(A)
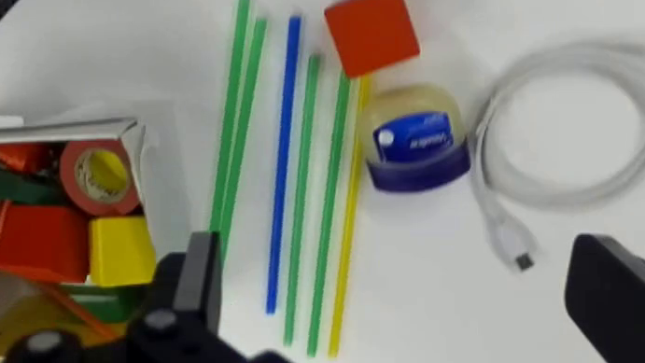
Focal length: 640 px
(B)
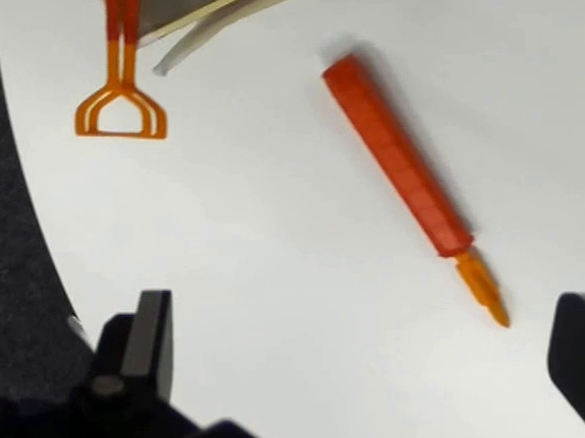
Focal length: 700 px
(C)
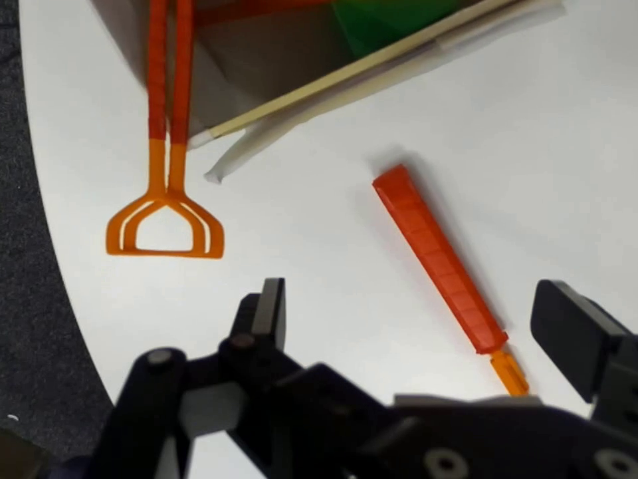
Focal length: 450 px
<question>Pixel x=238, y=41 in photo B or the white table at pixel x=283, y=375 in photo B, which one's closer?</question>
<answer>pixel x=238, y=41 in photo B</answer>
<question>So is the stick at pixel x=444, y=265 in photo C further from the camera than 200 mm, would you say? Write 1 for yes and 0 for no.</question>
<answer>1</answer>
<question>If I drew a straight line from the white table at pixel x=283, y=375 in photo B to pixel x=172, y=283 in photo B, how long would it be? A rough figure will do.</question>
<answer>approx. 105 mm</answer>
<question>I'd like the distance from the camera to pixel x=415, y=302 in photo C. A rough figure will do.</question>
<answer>approx. 296 mm</answer>
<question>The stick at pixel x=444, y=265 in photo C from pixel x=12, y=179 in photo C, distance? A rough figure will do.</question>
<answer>approx. 1203 mm</answer>
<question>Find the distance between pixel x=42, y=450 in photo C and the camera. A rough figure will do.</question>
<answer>approx. 1446 mm</answer>
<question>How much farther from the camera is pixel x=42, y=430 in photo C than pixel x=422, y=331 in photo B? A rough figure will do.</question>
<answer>952 mm</answer>
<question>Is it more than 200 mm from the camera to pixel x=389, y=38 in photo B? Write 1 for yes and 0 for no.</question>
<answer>1</answer>
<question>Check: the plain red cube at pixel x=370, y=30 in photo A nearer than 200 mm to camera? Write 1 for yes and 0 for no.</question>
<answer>0</answer>
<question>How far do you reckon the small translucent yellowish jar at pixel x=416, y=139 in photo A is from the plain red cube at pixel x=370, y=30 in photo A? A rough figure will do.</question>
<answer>approx. 80 mm</answer>
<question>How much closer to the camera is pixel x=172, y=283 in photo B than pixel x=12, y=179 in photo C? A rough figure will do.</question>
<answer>630 mm</answer>
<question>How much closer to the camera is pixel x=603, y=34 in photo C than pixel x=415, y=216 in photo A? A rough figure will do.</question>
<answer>274 mm</answer>
